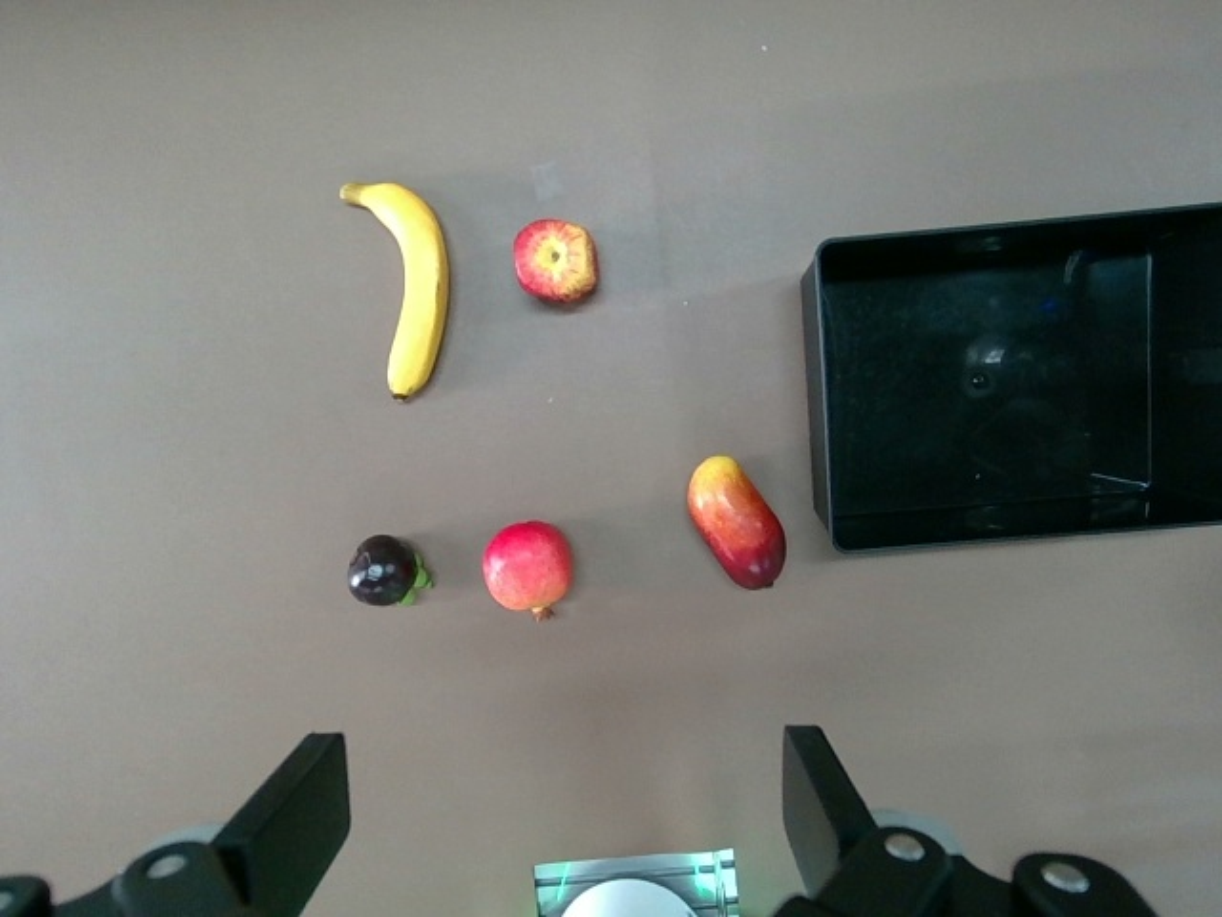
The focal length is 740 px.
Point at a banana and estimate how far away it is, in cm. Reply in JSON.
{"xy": [405, 214], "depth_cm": 62.3}
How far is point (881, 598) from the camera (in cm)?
67.8
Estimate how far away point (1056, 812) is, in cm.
69.9
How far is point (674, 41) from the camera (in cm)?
62.4
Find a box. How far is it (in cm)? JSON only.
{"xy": [1016, 377], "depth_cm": 64.7}
